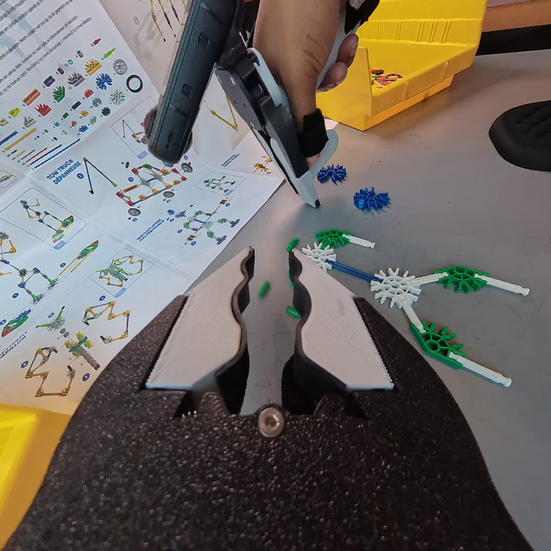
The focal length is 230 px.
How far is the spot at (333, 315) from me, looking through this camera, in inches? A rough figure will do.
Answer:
3
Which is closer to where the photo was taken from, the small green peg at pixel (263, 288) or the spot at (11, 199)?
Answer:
small green peg at pixel (263, 288)
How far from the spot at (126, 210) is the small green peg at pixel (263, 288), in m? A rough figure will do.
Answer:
0.27
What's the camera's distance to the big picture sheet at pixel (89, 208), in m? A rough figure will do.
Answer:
0.32
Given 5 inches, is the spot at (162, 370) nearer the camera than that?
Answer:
Yes
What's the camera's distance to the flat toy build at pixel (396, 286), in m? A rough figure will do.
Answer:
0.20
